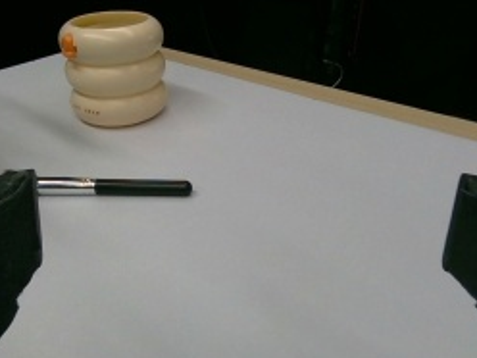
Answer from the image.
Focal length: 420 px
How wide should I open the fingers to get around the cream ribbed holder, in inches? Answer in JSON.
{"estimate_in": 3.8}

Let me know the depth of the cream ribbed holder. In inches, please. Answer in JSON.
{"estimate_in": 14.9}

